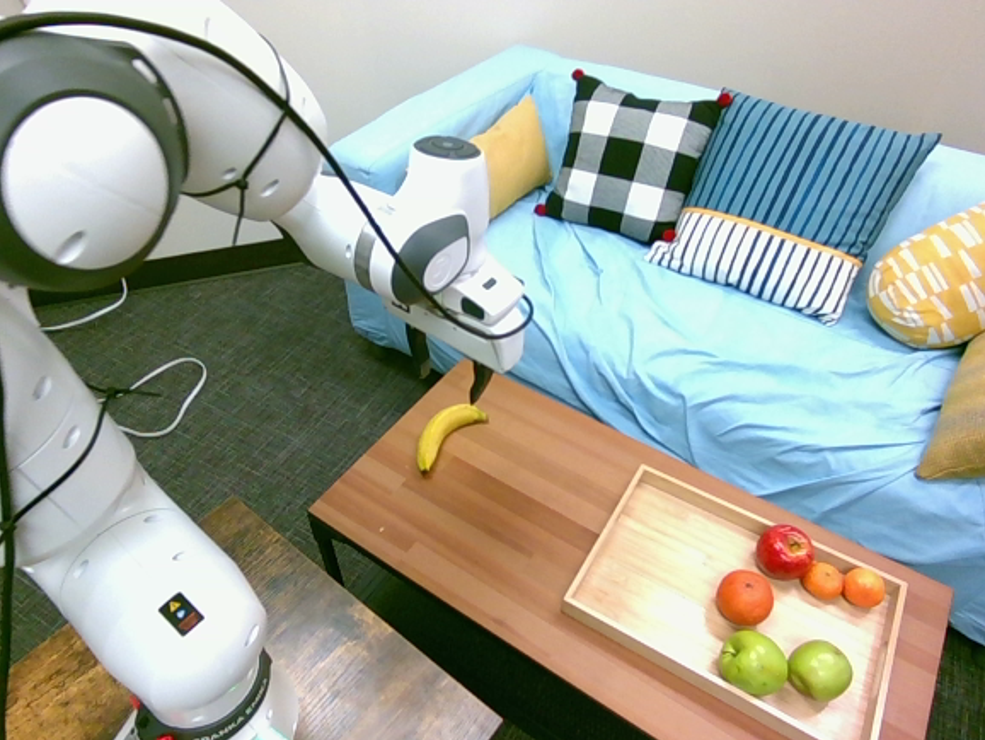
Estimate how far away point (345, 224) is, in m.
0.680
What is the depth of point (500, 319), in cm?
79.1
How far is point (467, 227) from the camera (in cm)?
69.7
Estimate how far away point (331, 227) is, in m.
0.686
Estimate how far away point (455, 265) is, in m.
0.696
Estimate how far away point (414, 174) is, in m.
0.679
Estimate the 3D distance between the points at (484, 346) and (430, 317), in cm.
8.5
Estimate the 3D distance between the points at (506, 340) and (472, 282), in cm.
7.8
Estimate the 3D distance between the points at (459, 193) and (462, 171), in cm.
2.1
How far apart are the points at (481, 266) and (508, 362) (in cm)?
12.0
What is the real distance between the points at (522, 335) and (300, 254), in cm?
27.4
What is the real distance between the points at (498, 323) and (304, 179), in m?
0.368
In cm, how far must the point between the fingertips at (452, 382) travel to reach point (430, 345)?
6.2
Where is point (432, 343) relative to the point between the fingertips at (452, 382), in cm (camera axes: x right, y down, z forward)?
-2.8, -5.3, -1.6
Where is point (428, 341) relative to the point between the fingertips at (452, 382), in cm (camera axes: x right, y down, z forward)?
-3.2, -5.5, -2.6
